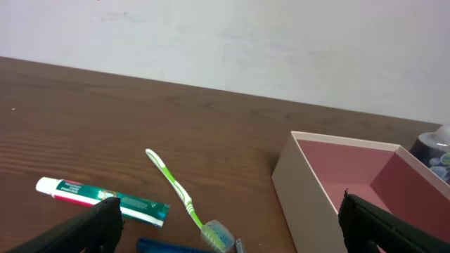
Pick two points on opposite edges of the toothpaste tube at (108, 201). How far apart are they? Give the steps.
True span ≈ 14.6 cm
Edges: (37, 184), (165, 216)
Span in pixels = √((165 - 37)² + (216 - 184)²) = 132 px
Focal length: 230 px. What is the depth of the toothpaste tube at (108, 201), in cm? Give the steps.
Depth = focal length × true span / span in pixels = 230 × 14.6 / 132 = 25.4 cm
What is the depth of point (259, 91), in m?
0.64
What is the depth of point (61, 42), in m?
0.52
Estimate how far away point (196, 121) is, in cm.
46.3
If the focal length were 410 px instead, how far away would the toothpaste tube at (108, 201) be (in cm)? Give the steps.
Depth = focal length × true span / span in pixels = 410 × 14.6 / 132 = 45.3 cm
